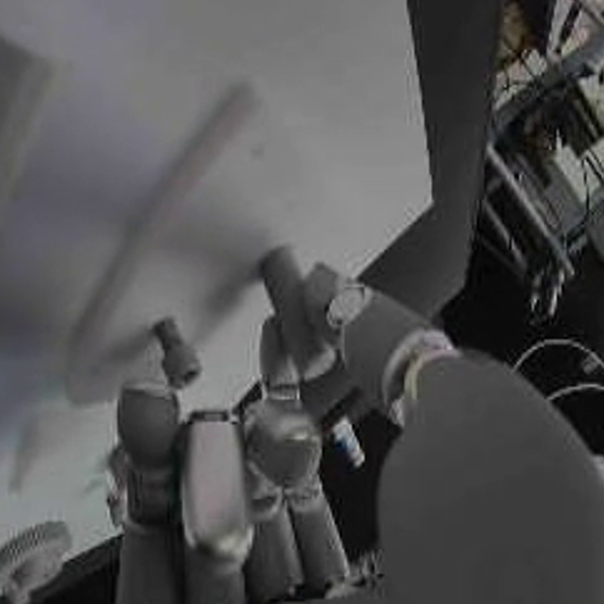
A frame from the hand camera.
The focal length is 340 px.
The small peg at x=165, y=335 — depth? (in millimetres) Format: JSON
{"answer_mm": 122}

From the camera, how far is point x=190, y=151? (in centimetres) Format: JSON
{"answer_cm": 9.1}

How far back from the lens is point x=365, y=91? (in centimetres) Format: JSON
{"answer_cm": 11.4}

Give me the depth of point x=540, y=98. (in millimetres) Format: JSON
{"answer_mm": 811}

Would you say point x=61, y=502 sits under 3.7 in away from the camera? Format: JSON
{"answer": false}

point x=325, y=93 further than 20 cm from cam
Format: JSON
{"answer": false}

